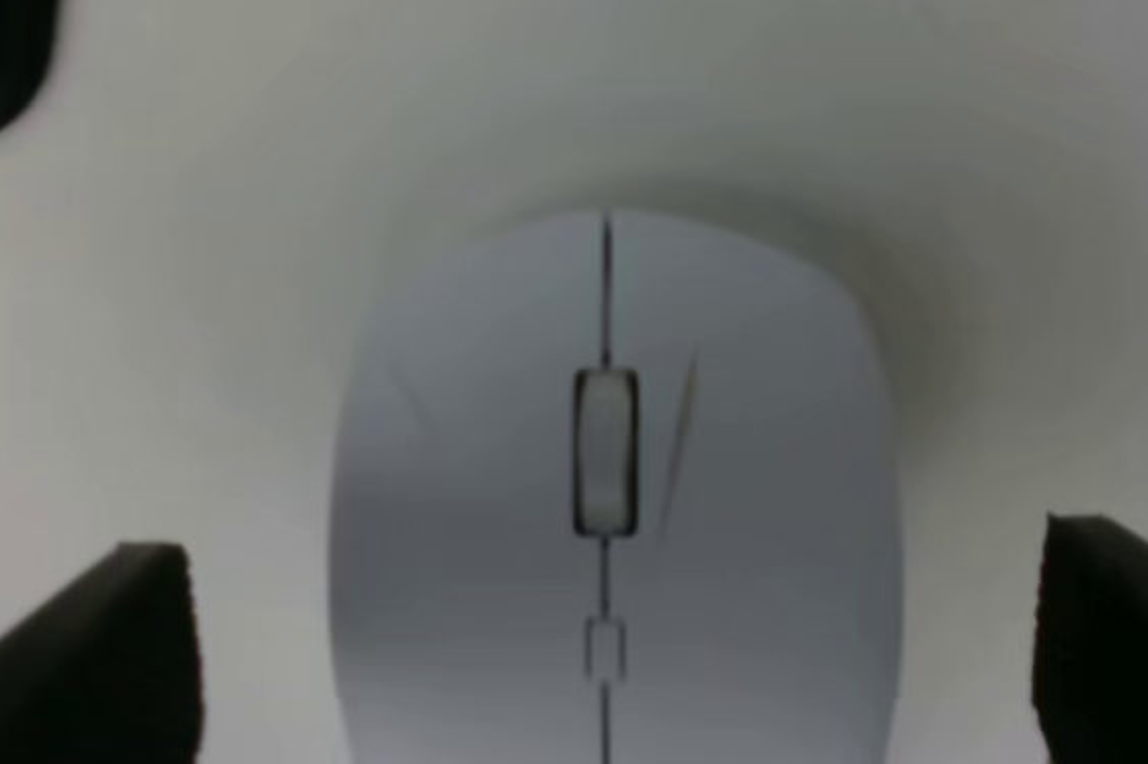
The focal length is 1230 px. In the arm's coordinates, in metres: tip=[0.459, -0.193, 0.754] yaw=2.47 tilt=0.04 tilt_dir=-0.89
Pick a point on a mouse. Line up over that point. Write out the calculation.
Mouse: at (617, 526)
Where the gripper would land: (617, 544)
Offset right in the picture ≈ -0.001 m
Offset up in the picture ≈ 0.001 m
Picture right, in the arm's axes = (cos(yaw), sin(yaw)) = (cos(2.47), sin(2.47)) = (-0.783, 0.622)
Picture up, in the arm's axes = (-sin(yaw), cos(yaw)) = (-0.622, -0.783)
Move = offset right × picture right + offset up × picture up = -0.001 × (-0.783, 0.622) + 0.001 × (-0.622, -0.783) = (0.000, -0.001) m
Target = tip + move = (0.459, -0.193) + (0.000, -0.001) = (0.459, -0.194) m
Distance to move = √(0.000² + (-0.001)²) = 0.001 m
Lined up before moving (within 0.02 m)? 0.001 < 0.02, so yes
